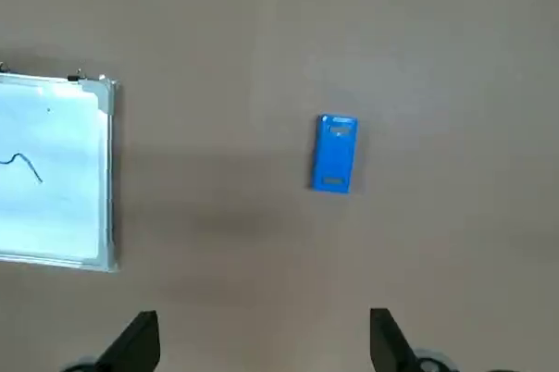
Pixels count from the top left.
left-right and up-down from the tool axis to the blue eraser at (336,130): 8 centimeters to the right; 9 centimeters up
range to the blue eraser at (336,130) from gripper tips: 38 centimeters
